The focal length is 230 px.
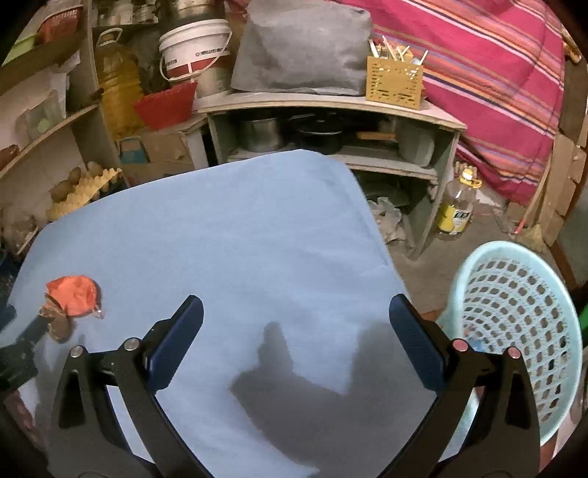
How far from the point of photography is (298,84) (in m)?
0.60

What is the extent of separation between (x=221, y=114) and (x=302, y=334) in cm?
70.6

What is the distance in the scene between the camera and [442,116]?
1.576 feet

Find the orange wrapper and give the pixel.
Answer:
[74, 294]

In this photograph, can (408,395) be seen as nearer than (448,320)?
Yes

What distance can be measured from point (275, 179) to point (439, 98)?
0.87m

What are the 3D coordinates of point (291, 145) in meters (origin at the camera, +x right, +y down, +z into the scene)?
(-0.009, -0.309, 0.754)

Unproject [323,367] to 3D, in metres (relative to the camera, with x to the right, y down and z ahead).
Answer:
(0.022, 0.097, 0.144)

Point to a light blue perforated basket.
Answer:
(515, 331)

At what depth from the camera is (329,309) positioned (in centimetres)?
17.9

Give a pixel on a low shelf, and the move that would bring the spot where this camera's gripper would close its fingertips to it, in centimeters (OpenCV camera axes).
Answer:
(331, 106), offset (9.4, -35.9, 37.7)

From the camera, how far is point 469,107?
650 millimetres

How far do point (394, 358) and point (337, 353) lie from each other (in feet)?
0.15

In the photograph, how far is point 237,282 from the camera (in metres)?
0.20

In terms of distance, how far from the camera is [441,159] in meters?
0.57

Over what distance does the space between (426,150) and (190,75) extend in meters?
0.87

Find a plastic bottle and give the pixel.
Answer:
(458, 206)

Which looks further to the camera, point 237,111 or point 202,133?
point 237,111

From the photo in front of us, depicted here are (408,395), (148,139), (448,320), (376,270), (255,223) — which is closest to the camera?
(408,395)

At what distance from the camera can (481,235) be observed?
90.2cm

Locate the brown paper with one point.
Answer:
(57, 324)

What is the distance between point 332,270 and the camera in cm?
20.7
